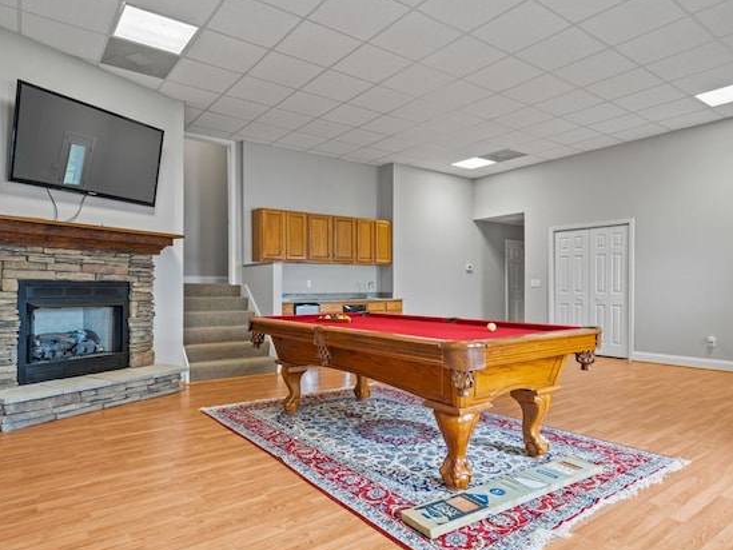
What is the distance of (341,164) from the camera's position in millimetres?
7778

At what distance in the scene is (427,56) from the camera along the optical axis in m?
4.30

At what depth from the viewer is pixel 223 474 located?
8.62 ft

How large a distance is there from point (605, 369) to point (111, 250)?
583 centimetres

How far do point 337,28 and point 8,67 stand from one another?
269 cm

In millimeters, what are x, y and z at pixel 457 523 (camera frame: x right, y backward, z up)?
(381, -1995, -1046)

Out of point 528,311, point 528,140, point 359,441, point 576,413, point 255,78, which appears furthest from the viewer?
point 528,311

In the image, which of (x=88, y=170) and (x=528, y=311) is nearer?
(x=88, y=170)

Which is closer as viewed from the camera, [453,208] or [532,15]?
[532,15]

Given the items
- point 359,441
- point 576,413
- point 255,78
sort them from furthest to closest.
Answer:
point 255,78 → point 576,413 → point 359,441

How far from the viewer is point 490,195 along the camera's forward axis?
888cm

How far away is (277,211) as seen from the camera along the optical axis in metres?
6.78

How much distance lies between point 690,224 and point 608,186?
1253mm

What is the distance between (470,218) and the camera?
30.1 ft

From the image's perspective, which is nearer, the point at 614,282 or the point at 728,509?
the point at 728,509

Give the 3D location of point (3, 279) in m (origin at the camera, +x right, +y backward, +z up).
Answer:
(-2.89, -3.74, -0.04)

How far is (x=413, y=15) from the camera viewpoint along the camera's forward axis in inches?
143

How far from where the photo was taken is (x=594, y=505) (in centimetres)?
221

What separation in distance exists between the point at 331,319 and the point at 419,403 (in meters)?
1.14

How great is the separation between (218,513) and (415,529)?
2.98ft

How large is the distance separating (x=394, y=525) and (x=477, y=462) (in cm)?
88

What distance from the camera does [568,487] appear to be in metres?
2.40

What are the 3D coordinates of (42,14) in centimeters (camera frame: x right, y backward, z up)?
(-245, -356, 197)
